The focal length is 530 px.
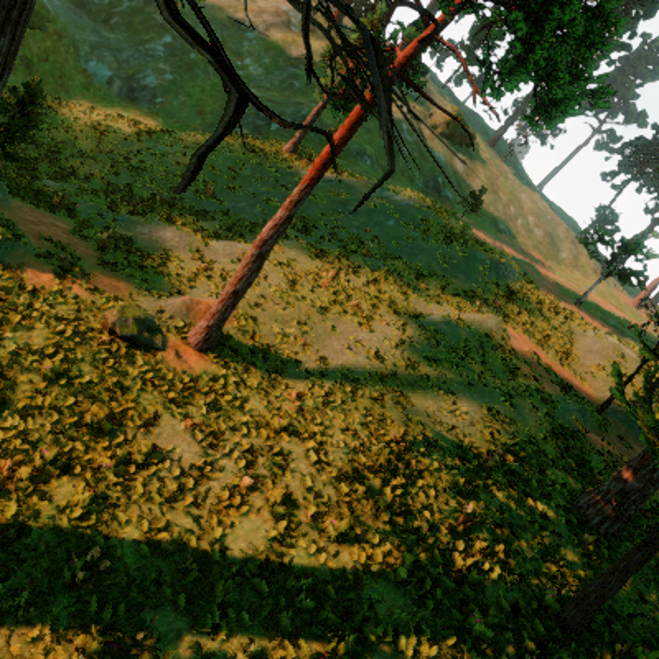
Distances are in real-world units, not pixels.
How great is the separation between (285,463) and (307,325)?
7.59 meters

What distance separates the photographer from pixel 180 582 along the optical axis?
1015 centimetres

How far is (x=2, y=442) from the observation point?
11712mm

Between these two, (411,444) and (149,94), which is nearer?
(411,444)

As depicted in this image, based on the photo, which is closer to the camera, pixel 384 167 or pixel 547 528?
pixel 547 528

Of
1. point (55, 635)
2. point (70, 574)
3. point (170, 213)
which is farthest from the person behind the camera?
point (170, 213)

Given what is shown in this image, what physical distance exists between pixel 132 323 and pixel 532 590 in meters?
12.1

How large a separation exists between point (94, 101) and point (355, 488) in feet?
109

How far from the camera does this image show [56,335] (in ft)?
46.6

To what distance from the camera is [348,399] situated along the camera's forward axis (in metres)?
17.3

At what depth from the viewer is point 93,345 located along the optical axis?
14472 mm

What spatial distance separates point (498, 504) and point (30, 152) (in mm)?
29056

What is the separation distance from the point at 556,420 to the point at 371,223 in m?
15.6

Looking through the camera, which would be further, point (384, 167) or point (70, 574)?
point (384, 167)

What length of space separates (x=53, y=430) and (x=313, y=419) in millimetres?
6690

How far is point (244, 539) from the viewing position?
11216mm

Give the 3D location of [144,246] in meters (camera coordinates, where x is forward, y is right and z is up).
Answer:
(21.88, -7.65, 3.53)

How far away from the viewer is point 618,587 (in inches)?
434

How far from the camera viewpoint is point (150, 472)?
12294mm

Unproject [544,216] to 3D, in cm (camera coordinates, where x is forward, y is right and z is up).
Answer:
(6175, 2600, 1378)

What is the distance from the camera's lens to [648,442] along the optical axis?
10.7 m

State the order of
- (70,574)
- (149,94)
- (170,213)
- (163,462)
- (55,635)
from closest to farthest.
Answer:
1. (55,635)
2. (70,574)
3. (163,462)
4. (170,213)
5. (149,94)

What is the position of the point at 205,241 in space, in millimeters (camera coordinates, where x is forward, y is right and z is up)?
(22814, -5370, 3908)
